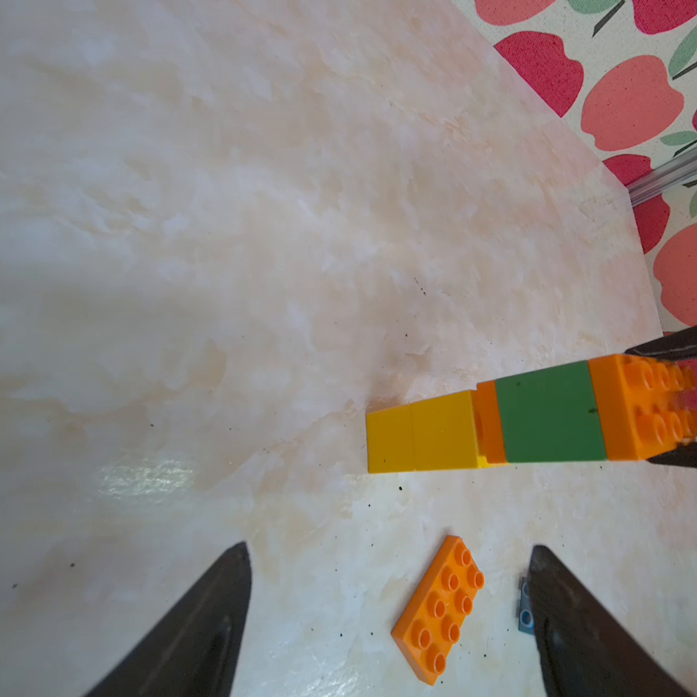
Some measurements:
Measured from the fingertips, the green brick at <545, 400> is 0.082m away.
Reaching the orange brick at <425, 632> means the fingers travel 0.019m right, 0.131m down and 0.055m forward.
